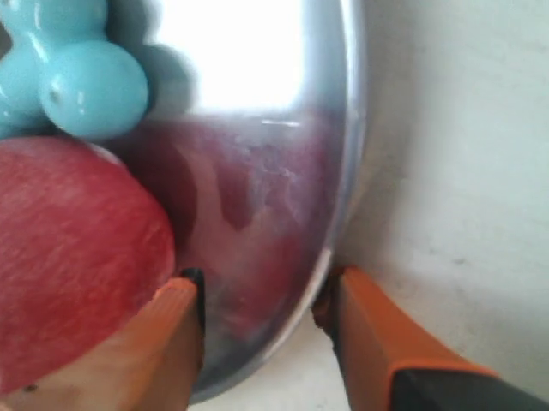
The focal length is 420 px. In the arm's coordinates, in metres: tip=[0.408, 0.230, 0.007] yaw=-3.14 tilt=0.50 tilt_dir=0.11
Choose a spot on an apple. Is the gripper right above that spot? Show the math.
Apple: pixel (69, 258)
Where the gripper would land: (291, 276)
Gap right in the picture ≈ -0.044 m
Gap up in the picture ≈ 0.015 m
Picture right, in the arm's axes = (cos(yaw), sin(yaw)) = (cos(-3.14), sin(-3.14)) = (-1.000, -0.002)
Picture up, in the arm's axes = (-sin(yaw), cos(yaw)) = (0.002, -1.000)
Move = gap right × picture right + gap up × picture up = -0.044 × (-1.000, -0.002) + 0.015 × (0.002, -1.000) = (0.044, -0.015) m
New position = tip + move = (0.408, 0.230) + (0.044, -0.015) = (0.452, 0.215) m
Distance to move = √(0.044² + (-0.015)²) = 0.046 m
Lined up (within 0.02 m)? 0.046 ≥ 0.02, so no
